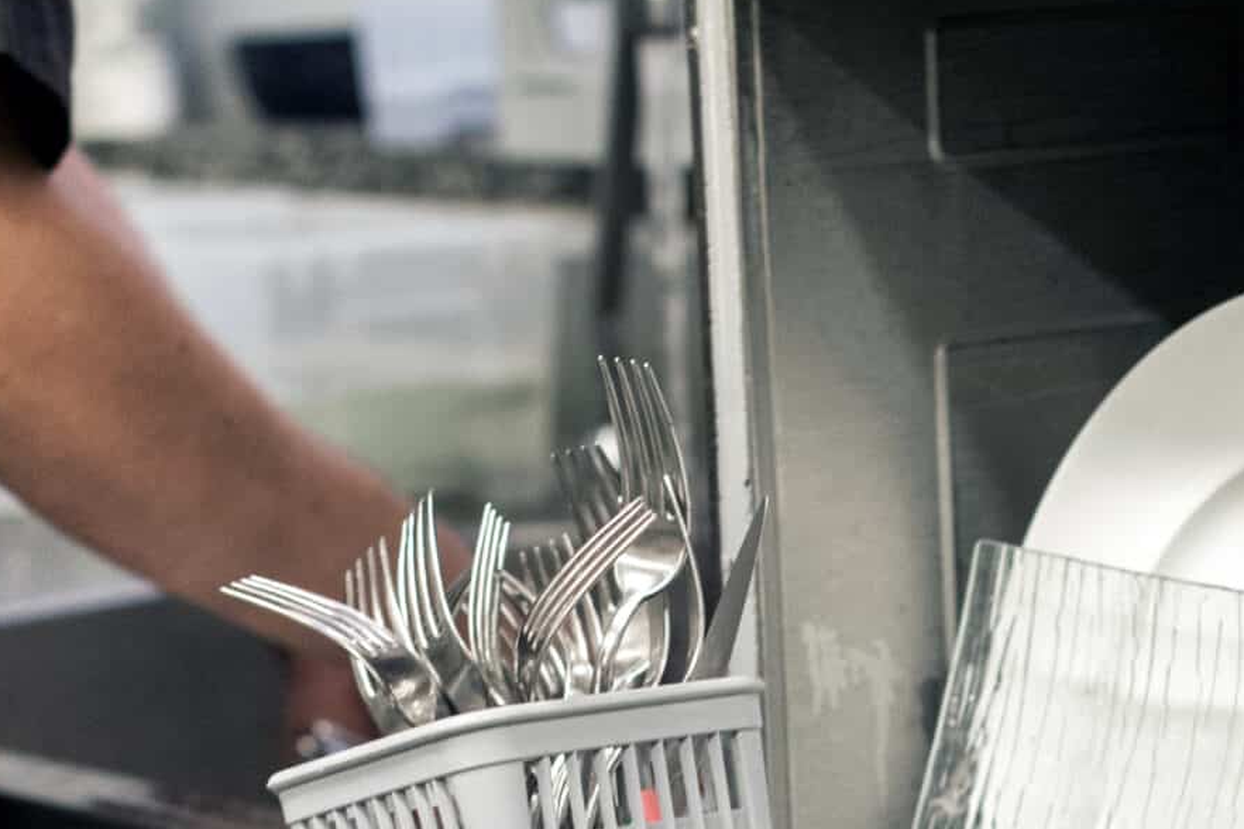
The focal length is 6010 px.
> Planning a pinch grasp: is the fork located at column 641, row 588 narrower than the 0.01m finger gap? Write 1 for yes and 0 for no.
0
